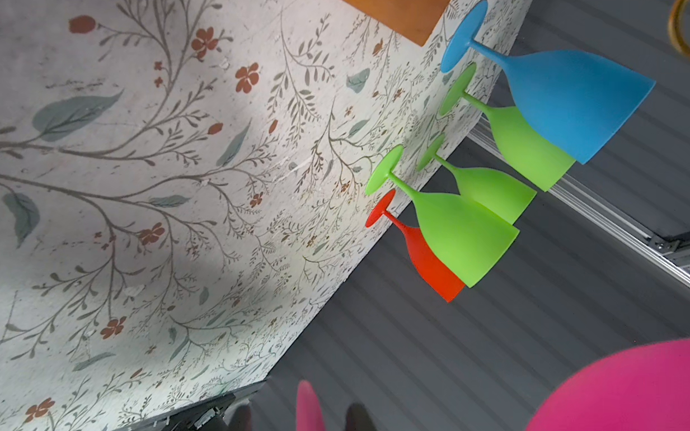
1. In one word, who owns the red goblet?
Unknown
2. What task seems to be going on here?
It looks like plastic goblets are being handled or arranged on a table, though the exact goal isn't clear.
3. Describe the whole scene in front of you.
Several plastic goblets in blue, green and red stand on a surface covered with a floral print of branches, leaves and small flowers, seen at a tilted angle. Behind them is a dark grey panelled wall with a metal rail. A large, blurry bright pink shape is close to the camera in the lower right, and part of an orange-brown object shows at the top.
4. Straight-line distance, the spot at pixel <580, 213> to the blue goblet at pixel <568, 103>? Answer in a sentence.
The straight-line distance between the spot at pixel <580, 213> and the blue goblet at pixel <568, 103> is 61.3 cm.
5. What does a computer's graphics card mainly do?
It processes and renders the images that are shown on the screen.
